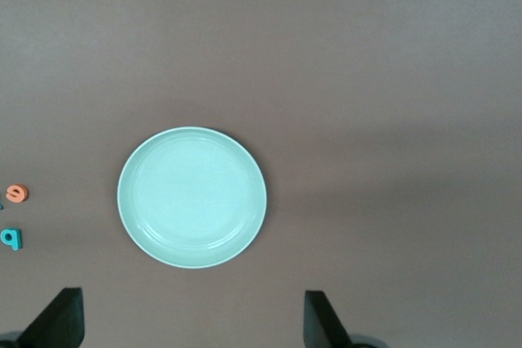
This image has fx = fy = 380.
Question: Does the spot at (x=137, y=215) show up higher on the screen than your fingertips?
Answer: yep

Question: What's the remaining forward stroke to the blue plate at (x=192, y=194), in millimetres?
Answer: about 358 millimetres

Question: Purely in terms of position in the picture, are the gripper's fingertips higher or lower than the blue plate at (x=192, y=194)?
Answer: lower

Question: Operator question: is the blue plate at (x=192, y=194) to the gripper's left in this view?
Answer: yep

